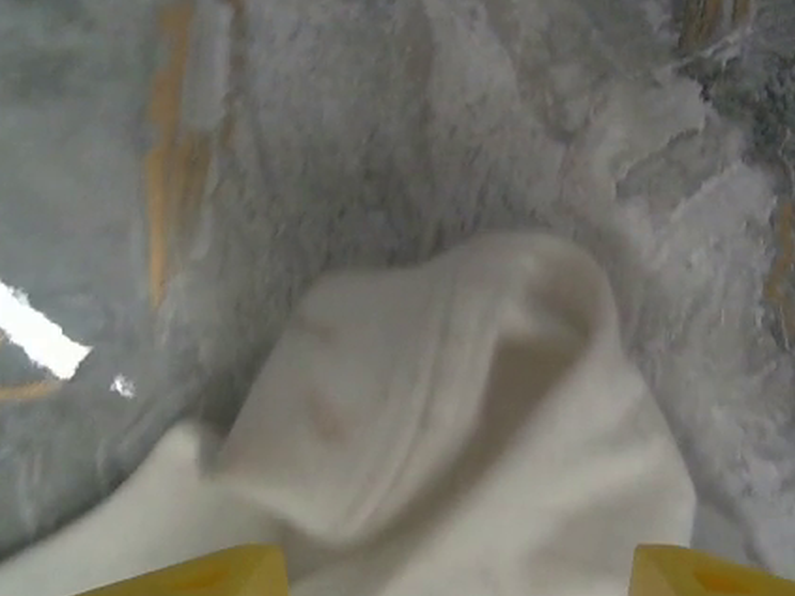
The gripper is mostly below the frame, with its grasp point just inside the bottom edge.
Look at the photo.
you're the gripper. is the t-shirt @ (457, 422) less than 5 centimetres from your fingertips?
yes
